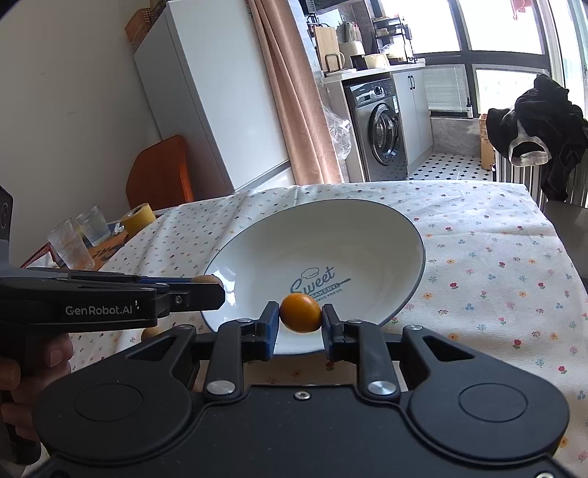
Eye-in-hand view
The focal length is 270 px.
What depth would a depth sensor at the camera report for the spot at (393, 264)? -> 0.233 metres
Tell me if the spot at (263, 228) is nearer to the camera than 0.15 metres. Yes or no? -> No
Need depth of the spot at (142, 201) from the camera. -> 1.187 metres
